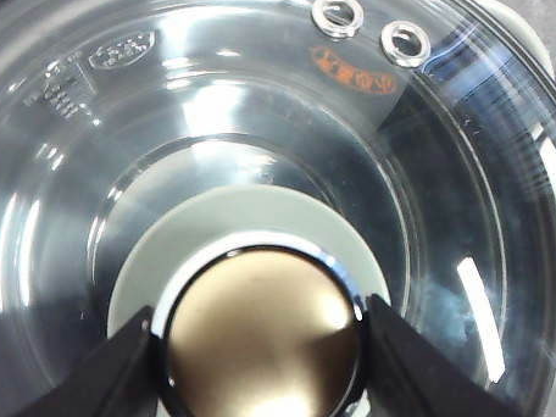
closer: the surface at (395, 350) or the surface at (454, 163):
surface at (395, 350)
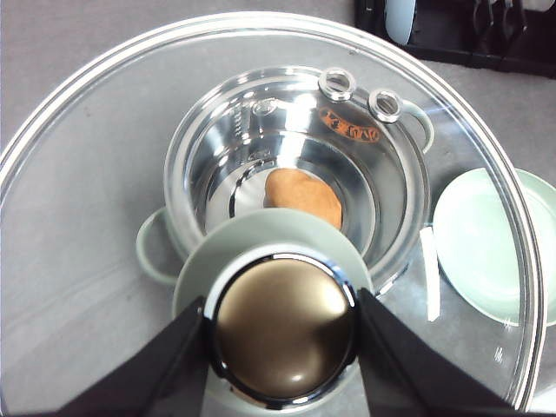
closer: the surface at (336, 27) or the surface at (138, 255):
surface at (336, 27)
